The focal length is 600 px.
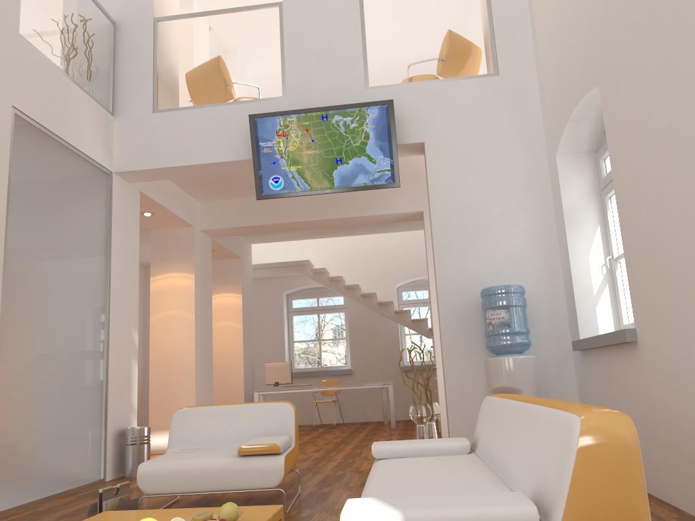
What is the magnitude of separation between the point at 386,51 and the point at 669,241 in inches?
148

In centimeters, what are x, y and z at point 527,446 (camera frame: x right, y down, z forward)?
(62, 65, 209)

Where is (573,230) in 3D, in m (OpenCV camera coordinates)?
(1.93, -0.25, 5.16)

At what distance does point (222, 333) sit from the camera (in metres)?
10.3

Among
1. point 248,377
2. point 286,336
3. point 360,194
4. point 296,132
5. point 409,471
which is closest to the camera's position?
point 409,471

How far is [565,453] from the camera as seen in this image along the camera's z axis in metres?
1.64

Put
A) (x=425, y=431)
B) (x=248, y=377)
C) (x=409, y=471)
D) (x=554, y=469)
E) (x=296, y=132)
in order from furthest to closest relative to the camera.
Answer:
(x=248, y=377) → (x=296, y=132) → (x=425, y=431) → (x=409, y=471) → (x=554, y=469)

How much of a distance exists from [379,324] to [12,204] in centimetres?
818

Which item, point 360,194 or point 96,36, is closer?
point 96,36

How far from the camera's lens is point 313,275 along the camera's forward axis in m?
11.6

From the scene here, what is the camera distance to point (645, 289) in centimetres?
350

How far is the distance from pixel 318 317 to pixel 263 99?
22.7ft

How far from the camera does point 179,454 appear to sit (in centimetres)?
408

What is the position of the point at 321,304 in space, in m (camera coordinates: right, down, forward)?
(-0.62, 1.05, 14.24)

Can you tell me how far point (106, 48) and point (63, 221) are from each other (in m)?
2.12

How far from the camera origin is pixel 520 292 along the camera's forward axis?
198 inches

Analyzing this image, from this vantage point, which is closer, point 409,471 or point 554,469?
point 554,469

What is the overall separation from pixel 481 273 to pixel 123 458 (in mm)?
3806

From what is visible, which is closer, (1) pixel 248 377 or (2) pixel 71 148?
(2) pixel 71 148

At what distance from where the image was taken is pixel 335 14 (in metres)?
6.16

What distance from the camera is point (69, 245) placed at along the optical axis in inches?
207

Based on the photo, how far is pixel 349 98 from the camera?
5.97m

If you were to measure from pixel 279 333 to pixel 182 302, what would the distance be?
416 cm
